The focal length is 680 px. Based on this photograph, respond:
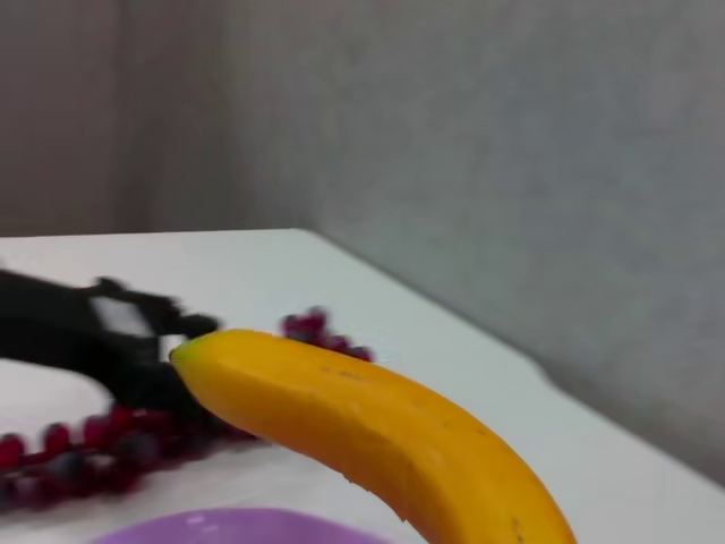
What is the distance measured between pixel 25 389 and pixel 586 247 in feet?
1.542

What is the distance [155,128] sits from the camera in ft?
4.412

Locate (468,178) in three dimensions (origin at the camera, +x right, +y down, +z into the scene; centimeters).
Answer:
(10.4, -10.0, 72.4)

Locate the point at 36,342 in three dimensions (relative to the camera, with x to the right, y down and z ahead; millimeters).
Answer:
(-156, 33, 325)

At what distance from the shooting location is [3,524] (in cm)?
35.8

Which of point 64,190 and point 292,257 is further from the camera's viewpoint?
point 64,190

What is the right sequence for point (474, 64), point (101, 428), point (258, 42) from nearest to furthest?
point (101, 428), point (474, 64), point (258, 42)

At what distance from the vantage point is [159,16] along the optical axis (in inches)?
49.47

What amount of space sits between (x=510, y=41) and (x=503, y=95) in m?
0.050

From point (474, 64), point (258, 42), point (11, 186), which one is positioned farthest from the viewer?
point (11, 186)

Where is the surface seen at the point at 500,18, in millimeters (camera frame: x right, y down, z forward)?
(126, -246, 668)

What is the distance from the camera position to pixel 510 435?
536mm

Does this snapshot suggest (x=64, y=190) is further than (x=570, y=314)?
Yes

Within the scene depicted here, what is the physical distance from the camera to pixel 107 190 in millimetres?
1316

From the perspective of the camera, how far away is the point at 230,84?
3.620 ft

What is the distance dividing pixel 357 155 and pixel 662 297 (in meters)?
0.424

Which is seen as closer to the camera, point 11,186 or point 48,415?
point 48,415

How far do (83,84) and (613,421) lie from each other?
1.020 m

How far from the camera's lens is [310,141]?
37.25 inches

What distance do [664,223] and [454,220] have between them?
236 mm

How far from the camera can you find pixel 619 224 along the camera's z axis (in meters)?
0.598

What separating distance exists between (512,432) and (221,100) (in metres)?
0.806

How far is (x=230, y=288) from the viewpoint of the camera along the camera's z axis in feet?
2.317
